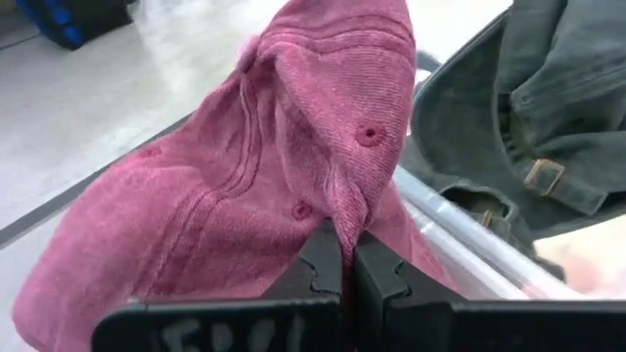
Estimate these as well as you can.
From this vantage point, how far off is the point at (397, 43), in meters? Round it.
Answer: 0.1m
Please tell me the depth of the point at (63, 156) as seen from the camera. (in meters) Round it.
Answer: 1.5m
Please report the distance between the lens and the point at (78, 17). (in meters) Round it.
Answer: 1.9m
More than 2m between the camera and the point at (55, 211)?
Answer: no
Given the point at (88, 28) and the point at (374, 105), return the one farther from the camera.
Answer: the point at (88, 28)
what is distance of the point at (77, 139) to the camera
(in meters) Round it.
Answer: 1.6m
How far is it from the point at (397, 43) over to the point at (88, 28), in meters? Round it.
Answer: 2.5m
